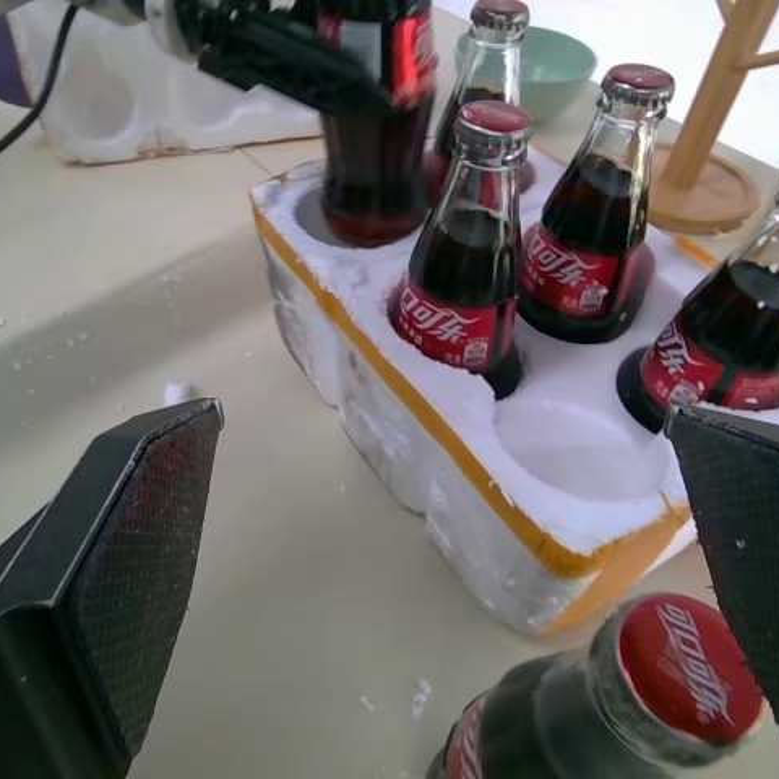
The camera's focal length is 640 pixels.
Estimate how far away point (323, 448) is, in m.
0.35
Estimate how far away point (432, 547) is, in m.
0.31
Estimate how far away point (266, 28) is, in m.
0.25
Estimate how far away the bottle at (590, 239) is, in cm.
26.7
